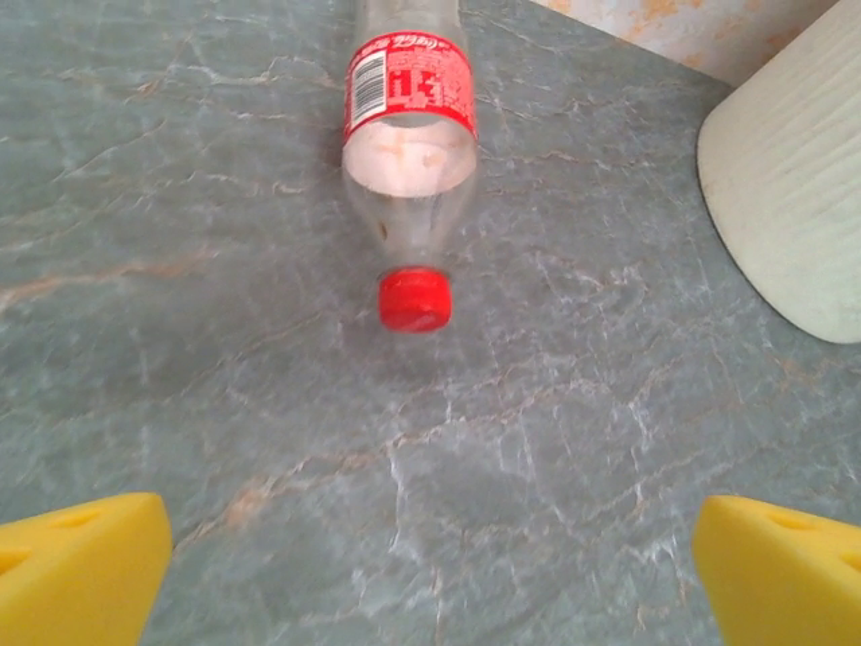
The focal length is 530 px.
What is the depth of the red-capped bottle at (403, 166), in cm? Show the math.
Actual size ≈ 6.0 cm
Edge pixels: (342, 166), (476, 166)
Size in the image = 476 - 342 = 134 px
Depth = focal length × actual size / size in the image = 530 × 6.0 / 134 = 23.7 cm
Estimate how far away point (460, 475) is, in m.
0.24
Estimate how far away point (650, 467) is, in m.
0.28
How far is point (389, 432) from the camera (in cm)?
23.1
